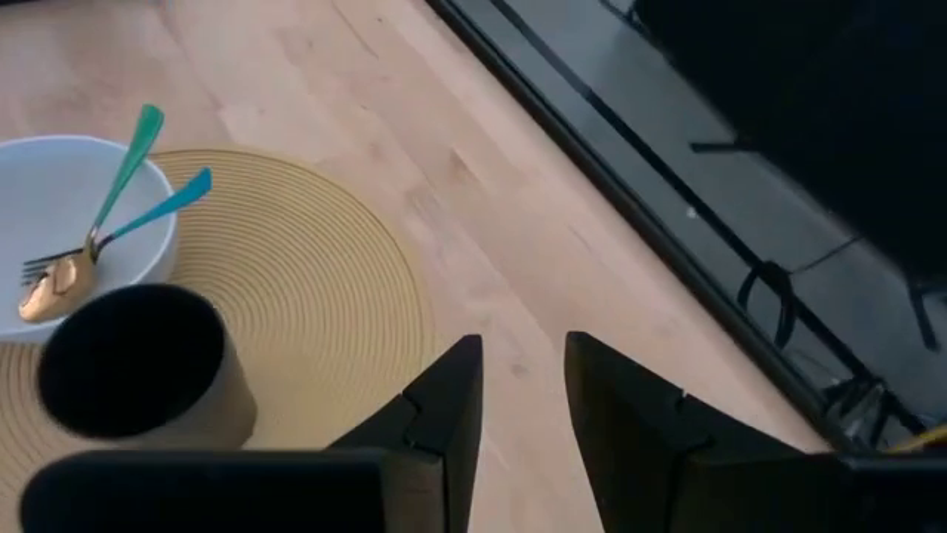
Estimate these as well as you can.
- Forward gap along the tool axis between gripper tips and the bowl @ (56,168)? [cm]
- 23.9 cm
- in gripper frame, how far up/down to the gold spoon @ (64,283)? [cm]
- down: 6.8 cm
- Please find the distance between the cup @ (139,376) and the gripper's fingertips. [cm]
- 25.2 cm
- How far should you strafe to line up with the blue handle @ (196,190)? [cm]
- left: 19.5 cm
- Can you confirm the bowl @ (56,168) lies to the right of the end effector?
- no
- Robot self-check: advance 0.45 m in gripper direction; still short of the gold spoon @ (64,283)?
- no
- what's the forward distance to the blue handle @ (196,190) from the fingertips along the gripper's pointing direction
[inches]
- 8.4 in
